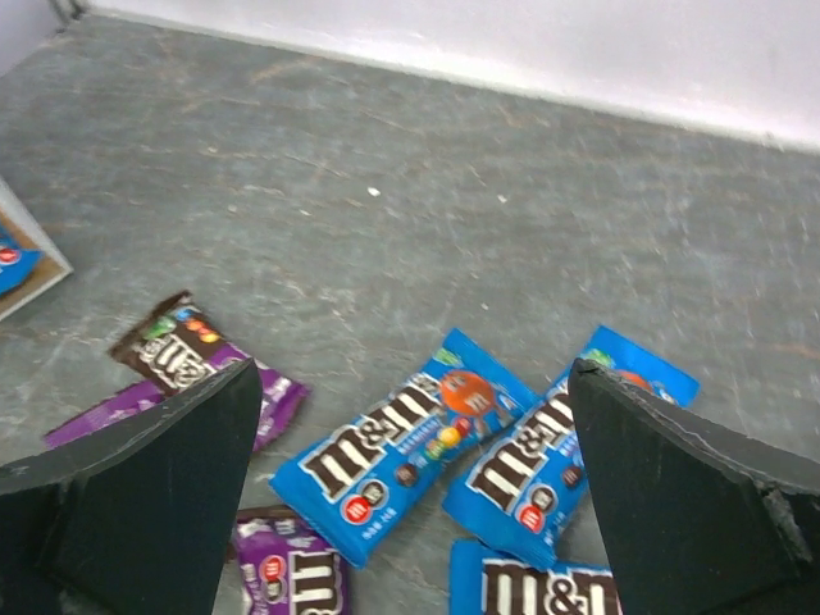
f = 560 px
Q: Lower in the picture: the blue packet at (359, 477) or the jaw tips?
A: The blue packet at (359, 477)
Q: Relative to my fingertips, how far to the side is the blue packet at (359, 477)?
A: Left by 27 mm
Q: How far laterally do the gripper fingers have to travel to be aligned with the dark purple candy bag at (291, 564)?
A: Left by 58 mm
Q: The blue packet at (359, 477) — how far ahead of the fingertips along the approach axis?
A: 26 mm
